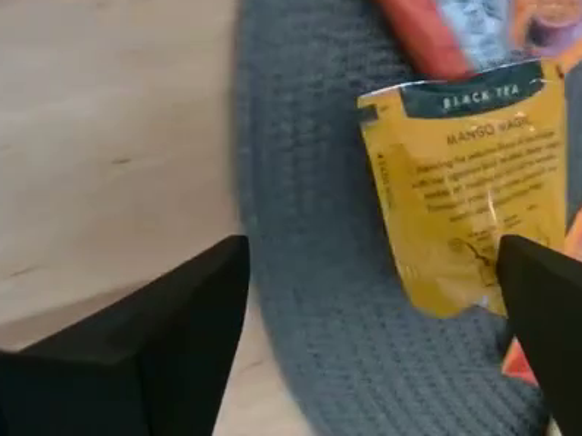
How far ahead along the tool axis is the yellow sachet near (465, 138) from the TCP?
7 millimeters
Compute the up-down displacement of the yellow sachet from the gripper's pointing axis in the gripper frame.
up by 27 millimeters
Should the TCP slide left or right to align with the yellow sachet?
right
